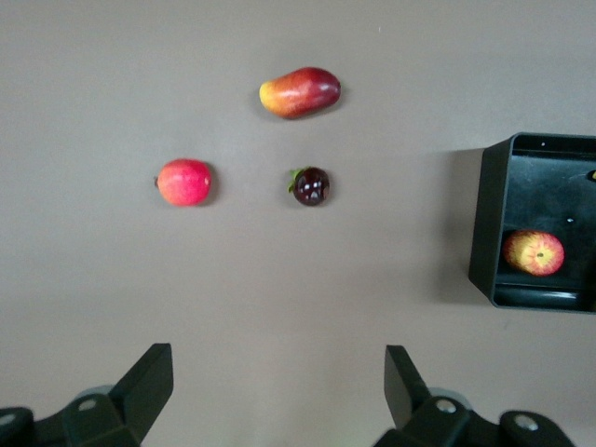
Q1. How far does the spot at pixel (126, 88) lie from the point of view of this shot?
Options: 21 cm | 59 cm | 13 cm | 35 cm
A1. 59 cm

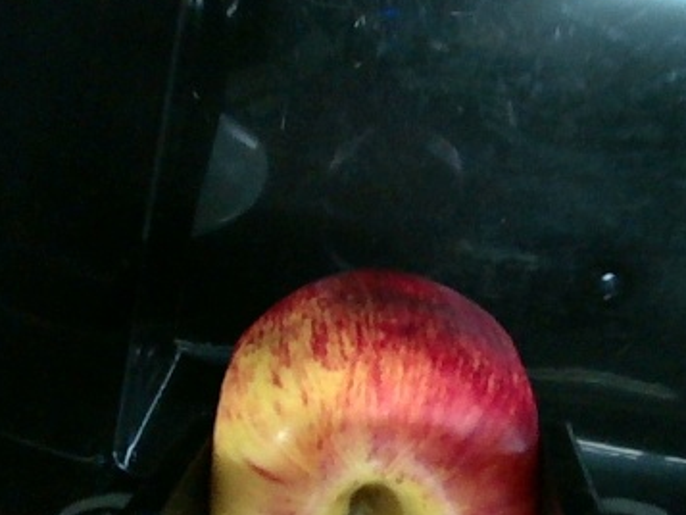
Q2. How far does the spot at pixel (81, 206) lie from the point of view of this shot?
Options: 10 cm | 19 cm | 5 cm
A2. 19 cm

